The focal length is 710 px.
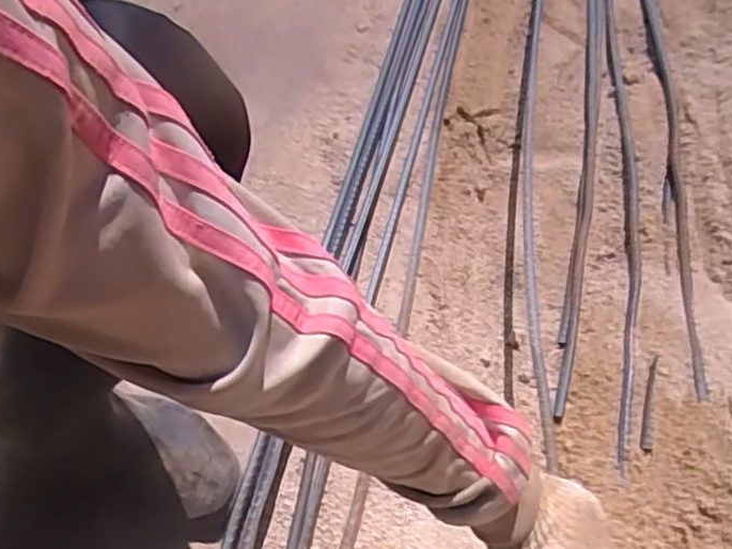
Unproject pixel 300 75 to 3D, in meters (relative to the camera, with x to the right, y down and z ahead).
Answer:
(-0.096, -0.295, 1.059)

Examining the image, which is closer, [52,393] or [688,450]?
[52,393]

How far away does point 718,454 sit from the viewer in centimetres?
67.5

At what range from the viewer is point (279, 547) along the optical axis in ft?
2.18

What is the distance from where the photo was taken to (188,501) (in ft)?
2.12

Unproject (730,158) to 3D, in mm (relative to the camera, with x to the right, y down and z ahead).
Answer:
(460, -147, 887)

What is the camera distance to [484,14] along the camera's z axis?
44.09 inches

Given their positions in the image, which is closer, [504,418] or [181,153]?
[181,153]

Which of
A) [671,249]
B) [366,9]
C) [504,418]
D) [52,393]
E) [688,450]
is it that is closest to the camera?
[504,418]

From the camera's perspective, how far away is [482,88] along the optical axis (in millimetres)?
1029

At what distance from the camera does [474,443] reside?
466 mm

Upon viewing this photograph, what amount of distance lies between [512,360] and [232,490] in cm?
34.2

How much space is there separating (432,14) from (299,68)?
237 millimetres

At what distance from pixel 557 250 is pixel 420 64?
1.146ft

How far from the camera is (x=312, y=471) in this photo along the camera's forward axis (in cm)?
68.0

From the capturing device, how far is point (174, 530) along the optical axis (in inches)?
25.50

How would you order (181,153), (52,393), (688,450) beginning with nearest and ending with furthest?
(181,153), (52,393), (688,450)

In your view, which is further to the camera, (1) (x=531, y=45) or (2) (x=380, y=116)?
(1) (x=531, y=45)

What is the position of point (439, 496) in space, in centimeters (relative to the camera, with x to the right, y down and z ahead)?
(4.9, 14.8, 47.5)

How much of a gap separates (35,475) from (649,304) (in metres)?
0.67

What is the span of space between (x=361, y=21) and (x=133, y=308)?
0.91m

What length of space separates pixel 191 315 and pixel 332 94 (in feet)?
2.54

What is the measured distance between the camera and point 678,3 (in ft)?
3.75
